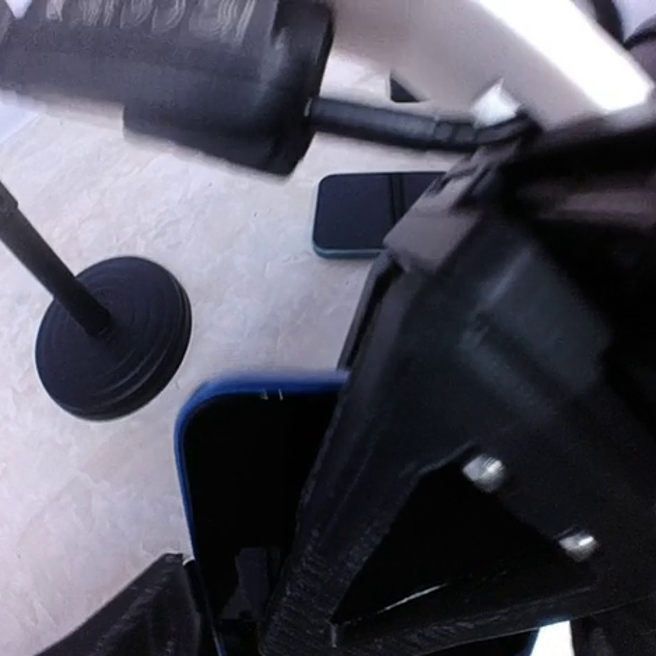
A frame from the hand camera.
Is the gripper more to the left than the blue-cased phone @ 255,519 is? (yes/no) no
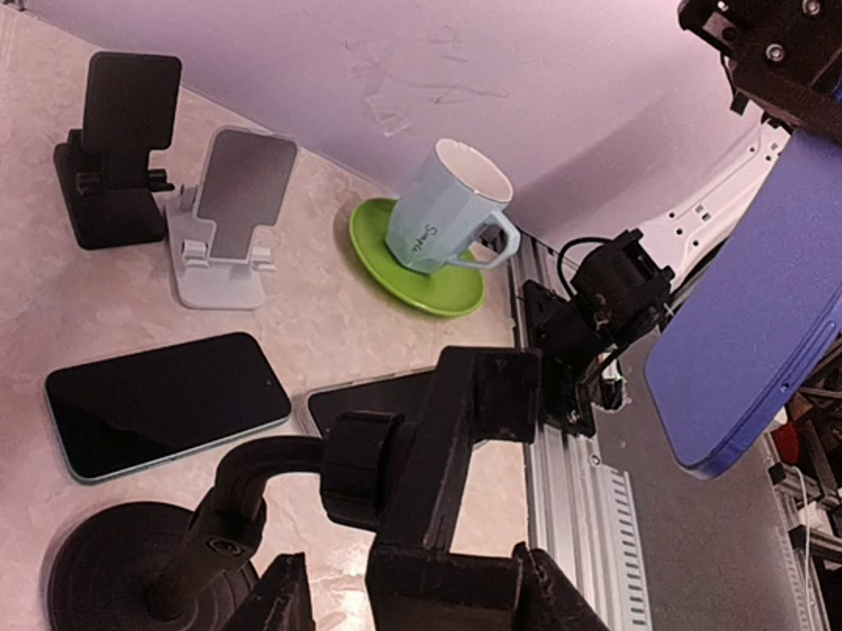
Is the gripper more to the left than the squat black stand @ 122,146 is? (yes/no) no
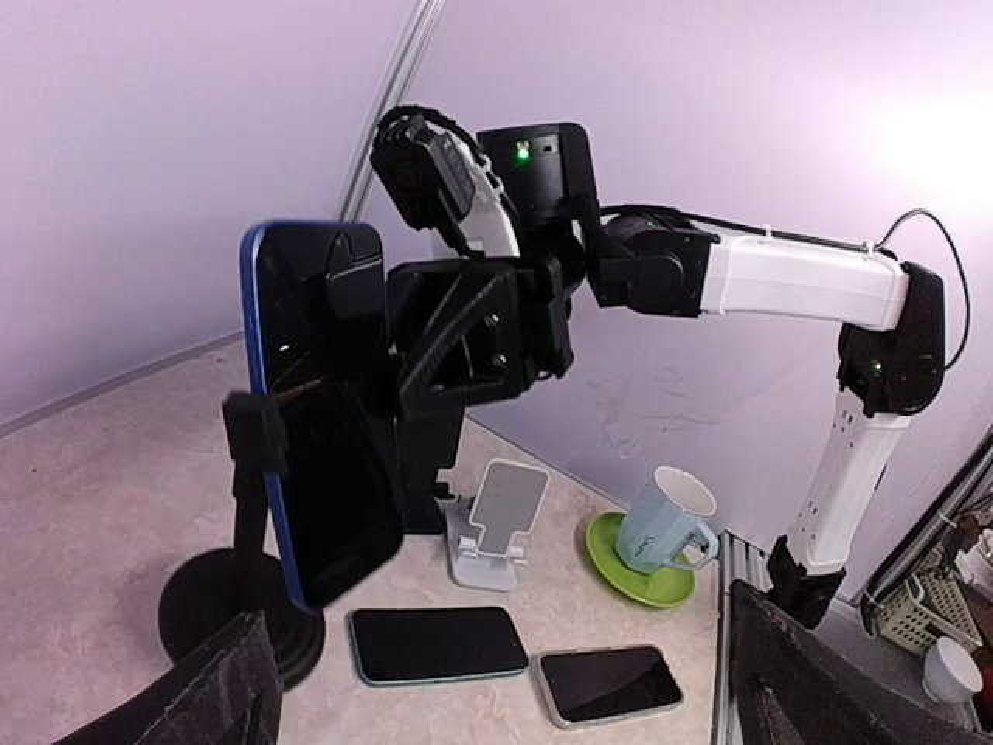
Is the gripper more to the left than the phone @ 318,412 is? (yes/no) no
